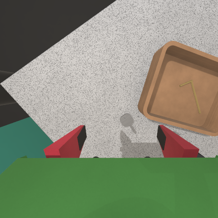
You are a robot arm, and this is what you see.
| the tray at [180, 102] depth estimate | 244 millimetres. |
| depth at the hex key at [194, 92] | 236 millimetres. |
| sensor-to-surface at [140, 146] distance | 269 millimetres. |
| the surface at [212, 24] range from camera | 216 millimetres. |
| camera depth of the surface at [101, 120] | 260 millimetres. |
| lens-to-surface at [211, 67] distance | 218 millimetres. |
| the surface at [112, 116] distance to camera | 258 millimetres. |
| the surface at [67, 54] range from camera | 237 millimetres. |
